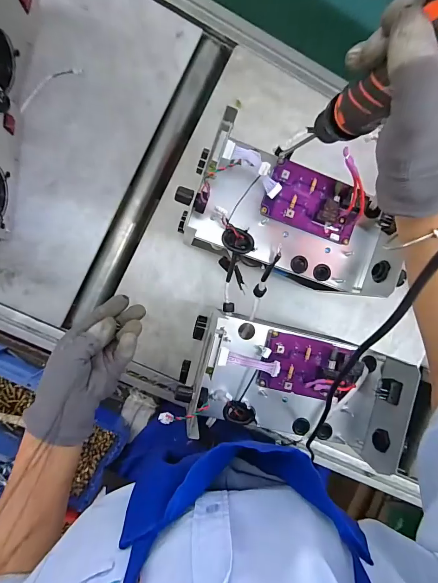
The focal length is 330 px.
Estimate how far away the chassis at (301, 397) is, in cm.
47.1
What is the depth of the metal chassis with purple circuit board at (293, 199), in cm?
47.6
